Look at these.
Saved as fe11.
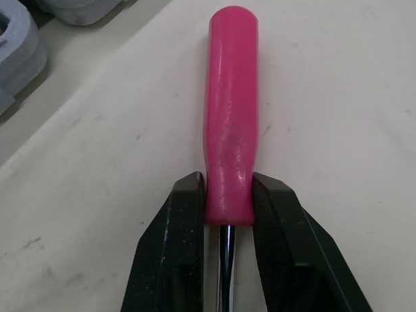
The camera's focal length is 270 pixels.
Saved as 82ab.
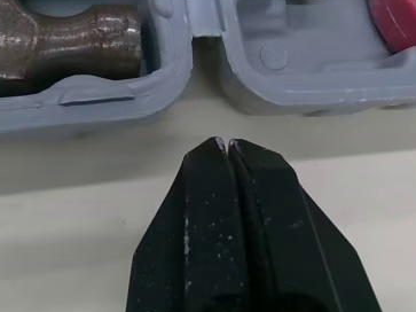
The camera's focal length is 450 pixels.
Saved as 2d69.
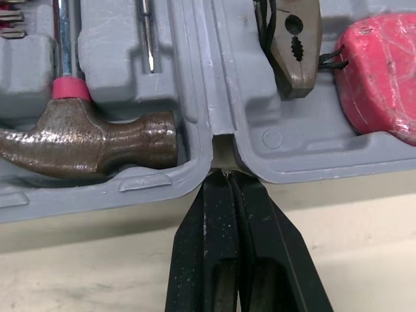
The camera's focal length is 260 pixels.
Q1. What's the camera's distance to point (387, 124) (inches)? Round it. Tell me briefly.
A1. It's roughly 4 in from the lens.

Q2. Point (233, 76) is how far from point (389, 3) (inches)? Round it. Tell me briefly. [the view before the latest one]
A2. Just about 2 in.

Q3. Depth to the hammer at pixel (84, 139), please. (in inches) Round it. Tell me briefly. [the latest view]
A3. Estimated at 3 in.

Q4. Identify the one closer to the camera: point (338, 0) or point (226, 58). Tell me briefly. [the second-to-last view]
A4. Point (226, 58) is closer.

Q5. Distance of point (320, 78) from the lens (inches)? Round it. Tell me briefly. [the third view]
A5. Close to 4 in.

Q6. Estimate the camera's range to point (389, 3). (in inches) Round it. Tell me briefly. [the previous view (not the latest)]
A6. About 5 in from the camera.

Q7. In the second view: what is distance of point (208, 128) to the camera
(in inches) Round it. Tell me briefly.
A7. Maybe 5 in.

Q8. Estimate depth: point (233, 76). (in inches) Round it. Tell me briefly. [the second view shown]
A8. 4 in.

